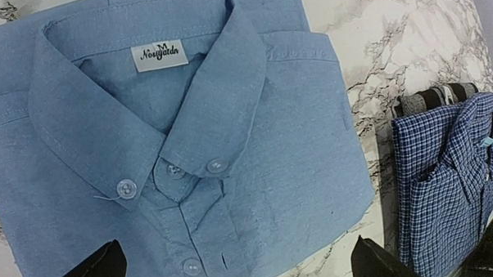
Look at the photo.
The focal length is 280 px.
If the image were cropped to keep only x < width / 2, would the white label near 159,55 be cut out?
No
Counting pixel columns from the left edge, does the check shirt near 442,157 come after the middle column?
Yes
